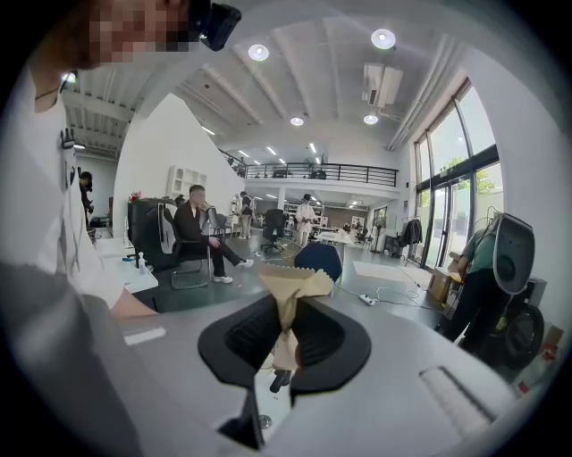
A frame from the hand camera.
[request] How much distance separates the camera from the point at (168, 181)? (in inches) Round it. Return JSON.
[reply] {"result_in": 96}
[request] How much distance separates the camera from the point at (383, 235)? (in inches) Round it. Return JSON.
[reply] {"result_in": 199}
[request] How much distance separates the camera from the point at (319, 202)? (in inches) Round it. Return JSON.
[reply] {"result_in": 297}
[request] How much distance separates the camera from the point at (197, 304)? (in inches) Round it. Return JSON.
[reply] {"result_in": 44}
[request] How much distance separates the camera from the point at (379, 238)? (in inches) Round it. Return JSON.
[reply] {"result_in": 203}
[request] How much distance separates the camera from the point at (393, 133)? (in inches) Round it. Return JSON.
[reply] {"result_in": 183}
